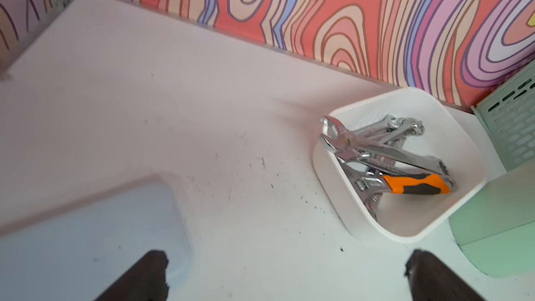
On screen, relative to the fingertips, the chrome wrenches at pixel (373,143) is higher.
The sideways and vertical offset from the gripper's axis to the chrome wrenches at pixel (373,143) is 0.13 metres to the right and 0.13 metres down.
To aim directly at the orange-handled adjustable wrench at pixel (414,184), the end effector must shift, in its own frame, down.
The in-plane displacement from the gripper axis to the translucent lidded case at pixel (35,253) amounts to 0.19 metres to the left and 0.10 metres down.
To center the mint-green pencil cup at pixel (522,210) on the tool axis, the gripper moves 0.26 metres to the right and 0.14 metres down.
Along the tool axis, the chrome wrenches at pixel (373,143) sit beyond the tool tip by 0.27 metres.
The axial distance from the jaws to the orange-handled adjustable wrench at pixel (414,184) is 0.23 metres.
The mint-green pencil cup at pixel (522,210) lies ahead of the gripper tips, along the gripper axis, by 0.16 metres.
